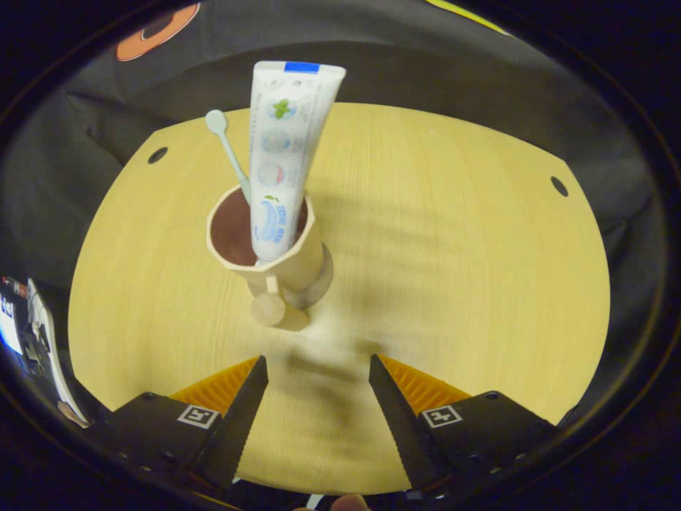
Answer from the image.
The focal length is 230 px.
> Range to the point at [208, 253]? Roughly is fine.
249 mm or so.
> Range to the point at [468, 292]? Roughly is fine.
232 mm or so.
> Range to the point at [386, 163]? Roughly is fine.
294 mm or so.
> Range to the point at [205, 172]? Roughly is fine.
297 mm or so.
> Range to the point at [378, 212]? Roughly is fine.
266 mm or so.
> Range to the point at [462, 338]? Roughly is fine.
214 mm or so.
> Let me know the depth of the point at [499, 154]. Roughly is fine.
Estimated at 313 mm.
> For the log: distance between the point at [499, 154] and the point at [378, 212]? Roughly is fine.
It comes to 310 mm.
